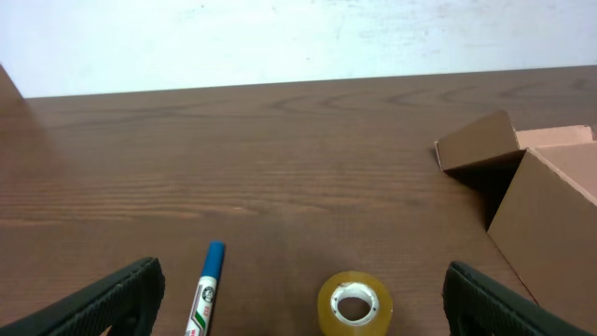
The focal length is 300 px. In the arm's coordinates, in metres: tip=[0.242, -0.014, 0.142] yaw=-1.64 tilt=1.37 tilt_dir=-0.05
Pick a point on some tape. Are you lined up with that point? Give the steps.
Tape: pixel (354, 303)
Going straight down, the gripper lands: below the picture
Gap right in the picture ≈ 0.036 m
Gap up in the picture ≈ 0.073 m
Picture right, in the arm's axes = (cos(yaw), sin(yaw)) = (cos(-1.64), sin(-1.64)) = (-0.069, -0.998)
Picture up, in the arm's axes = (-sin(yaw), cos(yaw)) = (0.998, -0.069)
Move = gap right * picture right + gap up * picture up = 0.036 * (-0.069, -0.998) + 0.073 * (0.998, -0.069) = (0.070, -0.041) m
New position = tip + move = (0.242, -0.014) + (0.070, -0.041) = (0.312, -0.055) m
Distance to move = sqrt(0.070^2 + (-0.041)^2) = 0.081 m
Lined up (within 0.02 m)? 0.081 >= 0.02, so no
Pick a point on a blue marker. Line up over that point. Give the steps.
Blue marker: pixel (207, 289)
Going straight down, the gripper lands: below the picture
Gap right in the picture ≈ -0.084 m
Gap up in the picture ≈ 0.079 m
Picture right, in the arm's axes = (cos(yaw), sin(yaw)) = (cos(-1.64), sin(-1.64)) = (-0.069, -0.998)
Picture up, in the arm's axes = (-sin(yaw), cos(yaw)) = (0.998, -0.069)
Move = gap right * picture right + gap up * picture up = -0.084 * (-0.069, -0.998) + 0.079 * (0.998, -0.069) = (0.085, 0.078) m
New position = tip + move = (0.242, -0.014) + (0.085, 0.078) = (0.327, 0.064) m
Distance to move = sqrt(0.085^2 + 0.078^2) = 0.115 m
Lined up already (within 0.02 m)? 0.115 >= 0.02, so no
